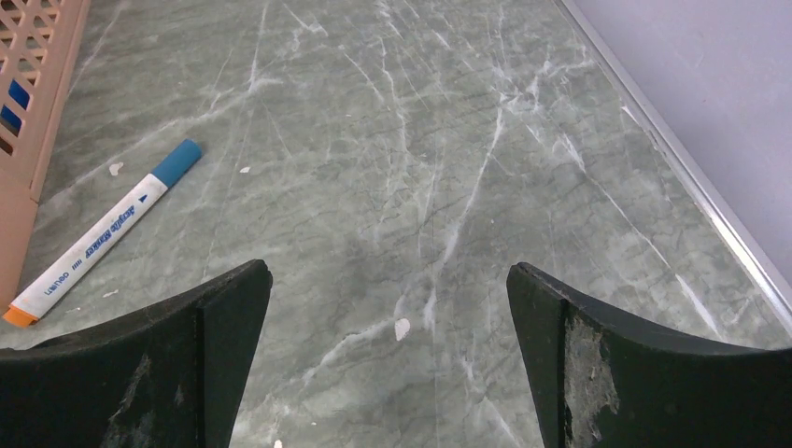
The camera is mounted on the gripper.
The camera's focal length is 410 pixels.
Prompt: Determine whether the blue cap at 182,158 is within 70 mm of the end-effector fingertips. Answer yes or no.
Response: no

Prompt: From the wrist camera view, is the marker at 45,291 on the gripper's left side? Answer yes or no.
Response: yes

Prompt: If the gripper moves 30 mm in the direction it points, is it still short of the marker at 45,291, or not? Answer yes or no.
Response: no

